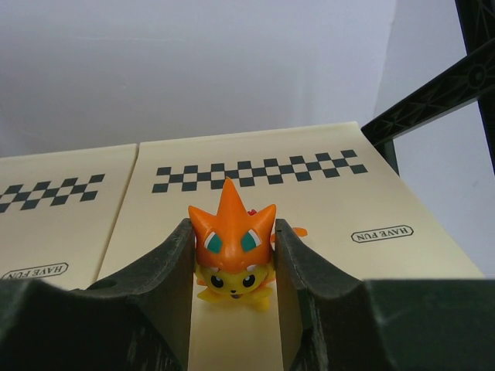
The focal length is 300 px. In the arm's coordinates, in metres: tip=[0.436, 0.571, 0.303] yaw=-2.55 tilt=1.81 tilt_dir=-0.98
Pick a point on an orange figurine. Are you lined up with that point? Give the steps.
Orange figurine: pixel (233, 246)
Going straight down, the gripper lands at: (237, 227)
Gap right in the picture ~ 0.000 m
Gap up in the picture ~ -0.023 m
Picture right, in the arm's axes = (cos(yaw), sin(yaw)) = (cos(-2.55), sin(-2.55)) = (-0.830, -0.558)
Picture up, in the arm's axes = (-sin(yaw), cos(yaw)) = (0.558, -0.830)
Move = gap right * picture right + gap up * picture up = 0.000 * (-0.830, -0.558) + (-0.023) * (0.558, -0.830) = (-0.013, 0.019) m
New position = tip + move = (0.436, 0.571) + (-0.013, 0.019) = (0.423, 0.590) m
Length of the move = sqrt((-0.013)**2 + 0.019**2) = 0.023 m
Lined up (within 0.02 m)? 0.023 >= 0.02, so no
